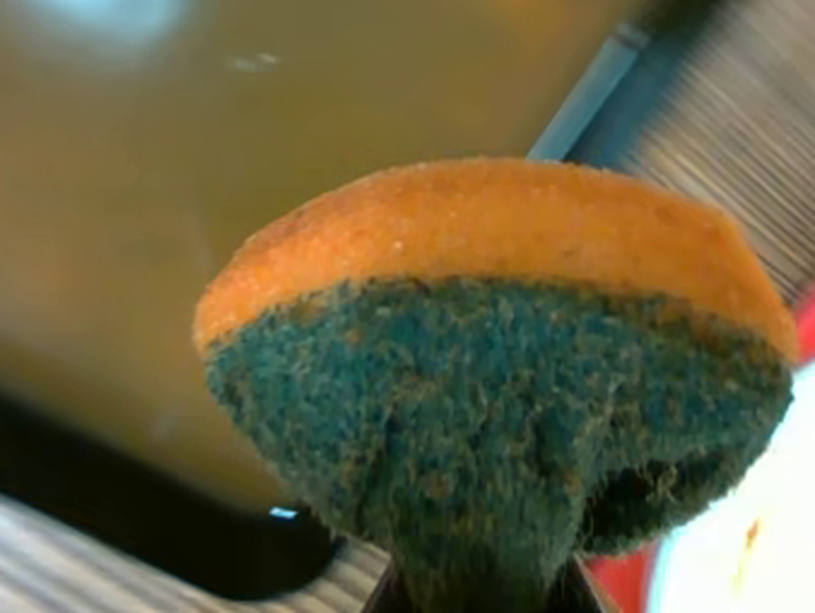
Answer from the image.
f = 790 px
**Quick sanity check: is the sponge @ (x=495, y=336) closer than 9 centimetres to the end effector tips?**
Yep

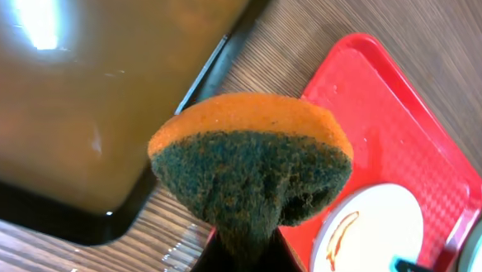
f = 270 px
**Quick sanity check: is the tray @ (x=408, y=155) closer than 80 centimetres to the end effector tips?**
Yep

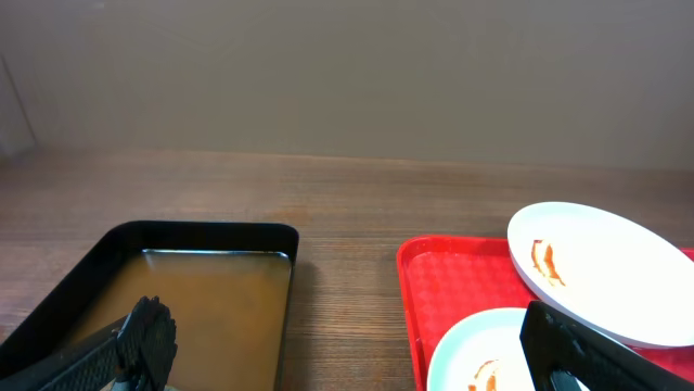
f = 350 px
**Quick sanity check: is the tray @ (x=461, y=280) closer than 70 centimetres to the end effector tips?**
Yep

